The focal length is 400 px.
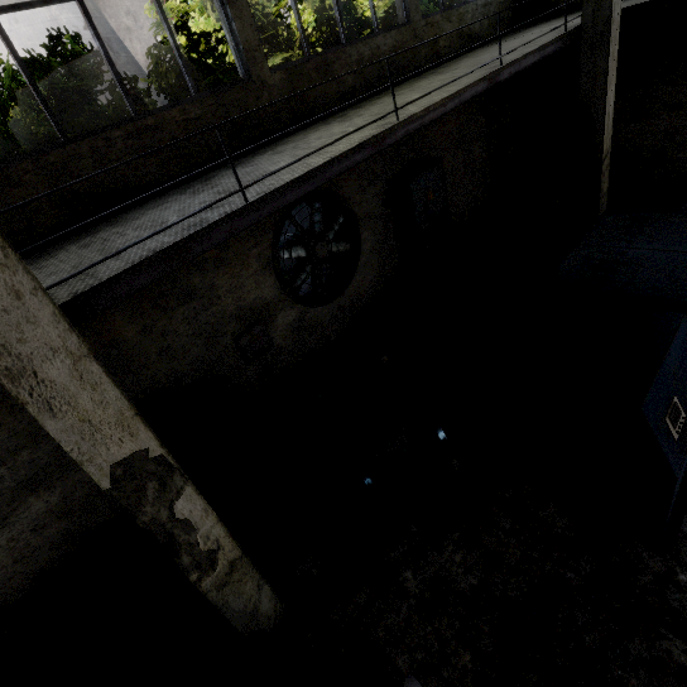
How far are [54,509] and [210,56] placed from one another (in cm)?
1198

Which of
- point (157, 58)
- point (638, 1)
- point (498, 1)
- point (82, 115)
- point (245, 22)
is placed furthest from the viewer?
point (82, 115)

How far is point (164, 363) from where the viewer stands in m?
5.94

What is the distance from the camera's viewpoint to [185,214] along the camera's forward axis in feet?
12.8

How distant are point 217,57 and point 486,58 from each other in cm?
818

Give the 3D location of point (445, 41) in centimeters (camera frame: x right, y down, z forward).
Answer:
(218, -659, 854)

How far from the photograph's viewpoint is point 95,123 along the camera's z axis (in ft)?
51.0

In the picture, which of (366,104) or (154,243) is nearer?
(154,243)

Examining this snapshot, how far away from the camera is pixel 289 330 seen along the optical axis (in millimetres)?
7525

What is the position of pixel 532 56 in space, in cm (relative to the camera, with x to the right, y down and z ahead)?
(309, -476, 659)

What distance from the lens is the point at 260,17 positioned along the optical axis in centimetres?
1064

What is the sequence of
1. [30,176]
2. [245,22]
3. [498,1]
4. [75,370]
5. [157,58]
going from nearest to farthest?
[75,370] < [30,176] < [245,22] < [498,1] < [157,58]

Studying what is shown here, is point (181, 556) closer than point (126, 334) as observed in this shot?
Yes

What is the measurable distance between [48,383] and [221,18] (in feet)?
19.0

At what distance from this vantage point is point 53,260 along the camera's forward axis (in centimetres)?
389

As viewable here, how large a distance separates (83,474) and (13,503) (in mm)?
806

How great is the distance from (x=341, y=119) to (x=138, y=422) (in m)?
5.56

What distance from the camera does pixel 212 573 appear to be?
146 inches

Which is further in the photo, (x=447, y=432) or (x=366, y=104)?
(x=366, y=104)

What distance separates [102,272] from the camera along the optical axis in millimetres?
3043

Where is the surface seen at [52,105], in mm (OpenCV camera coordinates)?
(-11825, -9690, 15118)

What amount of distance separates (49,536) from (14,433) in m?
1.63

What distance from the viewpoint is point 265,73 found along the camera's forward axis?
5.86 meters
